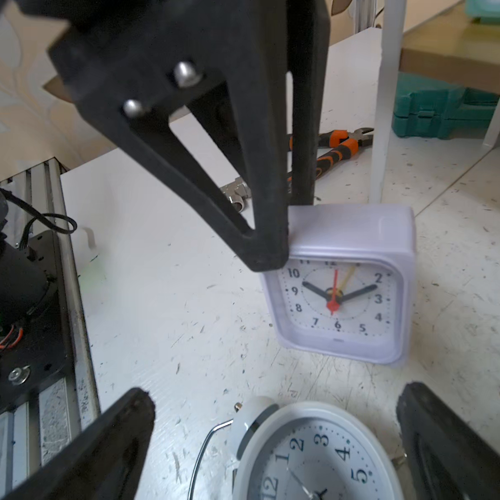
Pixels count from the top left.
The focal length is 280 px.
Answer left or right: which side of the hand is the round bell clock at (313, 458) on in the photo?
right

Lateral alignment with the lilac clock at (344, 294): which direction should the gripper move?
right

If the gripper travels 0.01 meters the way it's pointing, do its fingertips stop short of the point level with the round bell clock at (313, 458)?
yes

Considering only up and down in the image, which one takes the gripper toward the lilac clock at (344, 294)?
up

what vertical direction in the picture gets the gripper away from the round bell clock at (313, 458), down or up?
up

